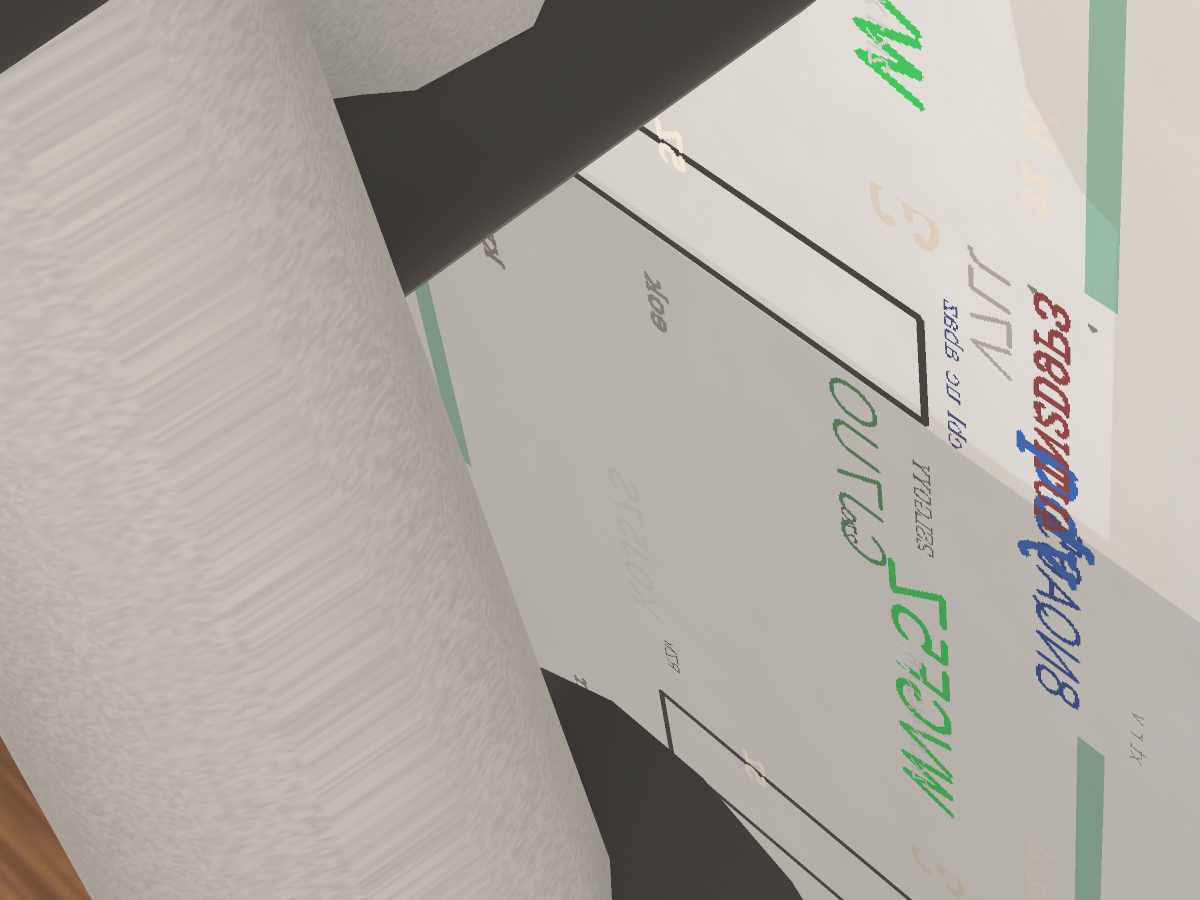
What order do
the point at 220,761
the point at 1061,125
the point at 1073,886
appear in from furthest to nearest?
the point at 1073,886 > the point at 1061,125 > the point at 220,761

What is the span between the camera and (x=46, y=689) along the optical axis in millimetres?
328

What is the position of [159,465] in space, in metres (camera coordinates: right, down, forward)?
(-0.046, 0.002, 0.303)

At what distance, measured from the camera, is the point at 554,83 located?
392mm

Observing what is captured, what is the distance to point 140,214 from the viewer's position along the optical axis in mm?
286

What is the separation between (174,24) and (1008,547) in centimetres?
61.2

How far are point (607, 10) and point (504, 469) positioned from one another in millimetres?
771

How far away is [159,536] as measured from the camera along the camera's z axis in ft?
1.014

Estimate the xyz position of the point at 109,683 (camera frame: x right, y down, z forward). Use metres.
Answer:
(-0.055, 0.026, 0.323)

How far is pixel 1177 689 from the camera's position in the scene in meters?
0.838

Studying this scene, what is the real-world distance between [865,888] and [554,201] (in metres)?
0.320

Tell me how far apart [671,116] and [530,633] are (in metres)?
0.429

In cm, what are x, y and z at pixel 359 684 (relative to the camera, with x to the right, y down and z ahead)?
(-2.8, 2.7, 33.3)

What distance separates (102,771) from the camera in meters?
0.336

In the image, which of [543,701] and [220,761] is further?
[543,701]

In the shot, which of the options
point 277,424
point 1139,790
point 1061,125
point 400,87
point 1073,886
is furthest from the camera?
point 1073,886

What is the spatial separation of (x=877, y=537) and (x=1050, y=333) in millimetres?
170

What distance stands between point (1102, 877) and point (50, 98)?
0.733 meters

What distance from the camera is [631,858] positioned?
40.2 centimetres

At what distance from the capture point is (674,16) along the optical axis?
40.2 centimetres

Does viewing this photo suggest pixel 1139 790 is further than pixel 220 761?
Yes

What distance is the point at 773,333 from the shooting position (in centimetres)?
90.3
